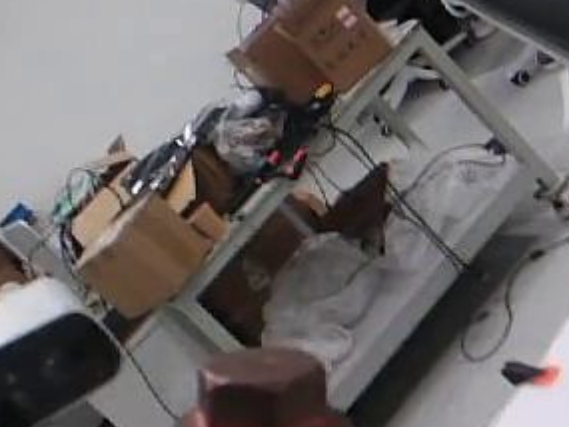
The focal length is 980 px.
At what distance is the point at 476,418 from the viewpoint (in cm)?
218.3

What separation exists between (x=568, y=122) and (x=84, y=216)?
1469mm

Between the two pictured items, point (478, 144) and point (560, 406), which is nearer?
point (560, 406)

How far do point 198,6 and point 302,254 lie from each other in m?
1.562

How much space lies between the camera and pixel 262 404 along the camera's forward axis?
0.102 metres

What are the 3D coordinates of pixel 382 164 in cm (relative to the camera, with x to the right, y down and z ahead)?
(28.9, -14.5, 290.0)

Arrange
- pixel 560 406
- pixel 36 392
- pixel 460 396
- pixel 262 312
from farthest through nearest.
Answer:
pixel 262 312, pixel 460 396, pixel 560 406, pixel 36 392

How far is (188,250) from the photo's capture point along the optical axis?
89.58 inches

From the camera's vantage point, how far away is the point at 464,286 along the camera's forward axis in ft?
8.954

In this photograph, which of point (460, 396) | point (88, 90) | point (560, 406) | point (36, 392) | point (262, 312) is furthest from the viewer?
point (88, 90)

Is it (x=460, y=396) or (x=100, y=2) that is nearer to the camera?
(x=460, y=396)

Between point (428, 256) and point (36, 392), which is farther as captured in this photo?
point (428, 256)

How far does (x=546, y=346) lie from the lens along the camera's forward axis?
2203 mm

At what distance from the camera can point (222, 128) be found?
97.92 inches

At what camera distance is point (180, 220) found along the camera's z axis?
2285mm

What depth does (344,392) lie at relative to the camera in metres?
2.408

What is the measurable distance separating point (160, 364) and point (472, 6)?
159.5 cm

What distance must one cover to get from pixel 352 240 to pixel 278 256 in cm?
23.6

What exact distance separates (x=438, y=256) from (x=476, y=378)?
1.153 ft

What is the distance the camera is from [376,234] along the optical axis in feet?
8.985

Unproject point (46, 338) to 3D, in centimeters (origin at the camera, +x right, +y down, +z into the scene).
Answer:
(-5.1, 2.7, 20.6)

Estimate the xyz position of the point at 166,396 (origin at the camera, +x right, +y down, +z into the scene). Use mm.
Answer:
(-330, 512, 2715)

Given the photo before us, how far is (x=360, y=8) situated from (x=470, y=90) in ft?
1.139
